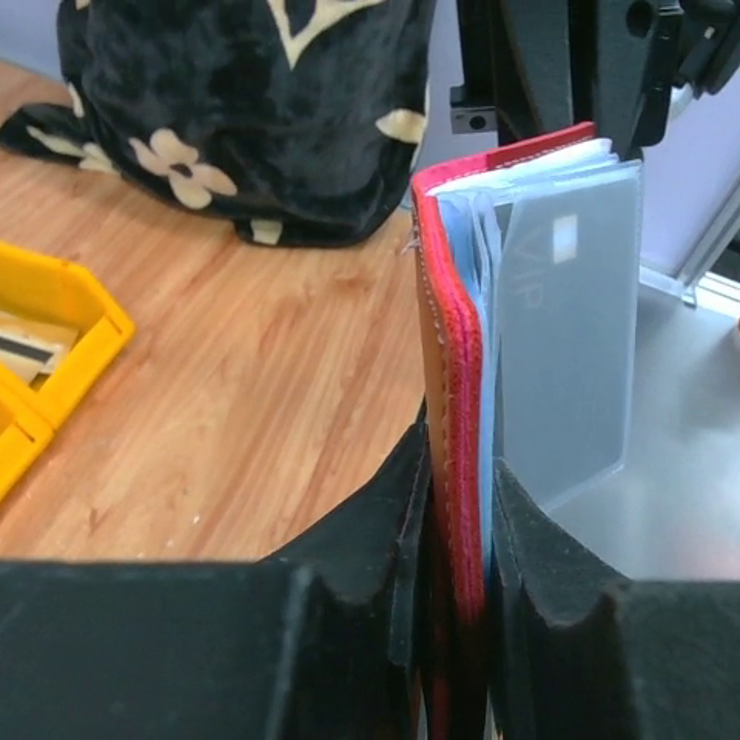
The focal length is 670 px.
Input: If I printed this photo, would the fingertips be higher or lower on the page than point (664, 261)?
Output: lower
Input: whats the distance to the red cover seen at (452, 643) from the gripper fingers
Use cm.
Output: 5.6
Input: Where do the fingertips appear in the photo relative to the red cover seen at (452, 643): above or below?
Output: above
